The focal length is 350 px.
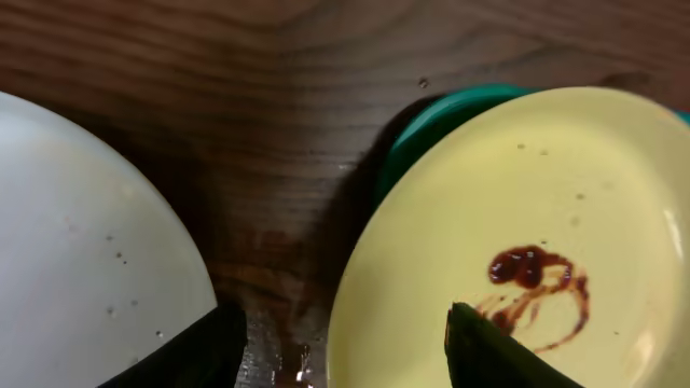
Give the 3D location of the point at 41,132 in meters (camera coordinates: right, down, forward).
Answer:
(-0.113, -0.023, 0.128)

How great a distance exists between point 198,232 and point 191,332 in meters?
0.088

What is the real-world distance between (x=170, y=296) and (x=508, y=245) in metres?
0.152

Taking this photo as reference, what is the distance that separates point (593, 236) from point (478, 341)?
0.132m

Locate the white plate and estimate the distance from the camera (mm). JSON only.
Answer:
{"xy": [87, 248], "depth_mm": 142}

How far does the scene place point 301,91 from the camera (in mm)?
153

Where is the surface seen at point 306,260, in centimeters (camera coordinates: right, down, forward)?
(-1.9, 3.0, 16.2)

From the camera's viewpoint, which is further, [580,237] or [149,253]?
[580,237]

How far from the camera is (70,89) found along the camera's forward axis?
141 millimetres

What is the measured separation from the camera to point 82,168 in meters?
0.133

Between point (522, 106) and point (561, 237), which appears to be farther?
point (561, 237)

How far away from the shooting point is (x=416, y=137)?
0.481 ft

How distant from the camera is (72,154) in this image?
0.131 m

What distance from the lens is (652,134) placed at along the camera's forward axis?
15.7cm

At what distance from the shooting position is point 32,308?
0.144 metres

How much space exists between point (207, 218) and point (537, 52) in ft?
0.561

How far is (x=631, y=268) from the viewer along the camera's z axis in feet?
0.572
